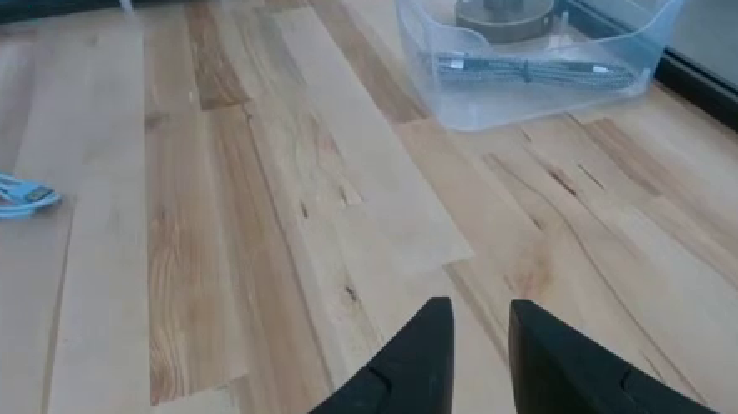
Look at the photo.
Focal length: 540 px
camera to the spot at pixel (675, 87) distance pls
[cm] 39.9
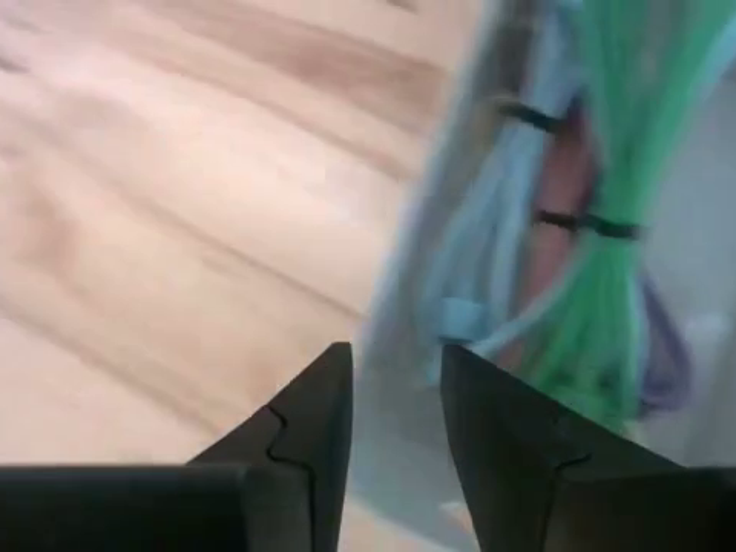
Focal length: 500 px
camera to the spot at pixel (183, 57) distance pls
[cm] 20.9
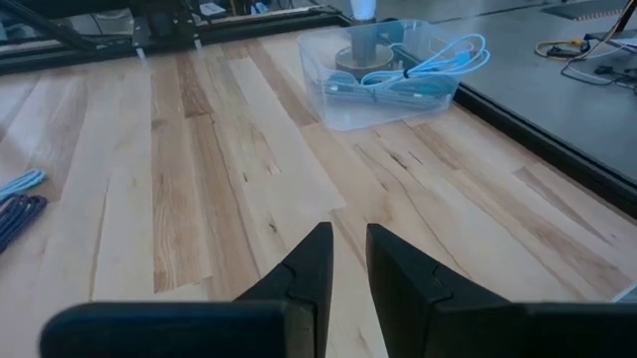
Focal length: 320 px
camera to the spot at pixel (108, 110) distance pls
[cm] 44.8
